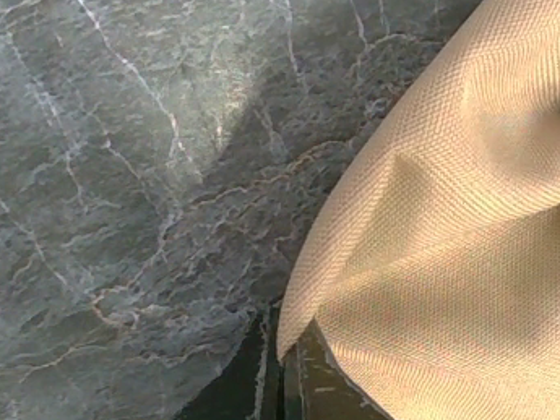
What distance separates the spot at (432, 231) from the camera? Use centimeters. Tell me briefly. Close to 13.9 cm.
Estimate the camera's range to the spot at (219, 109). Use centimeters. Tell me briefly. I'd say 13.3 cm.
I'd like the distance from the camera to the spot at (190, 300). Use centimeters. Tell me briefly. It's roughly 14.3 cm from the lens.
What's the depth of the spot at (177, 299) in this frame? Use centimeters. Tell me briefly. Around 14.2 cm.
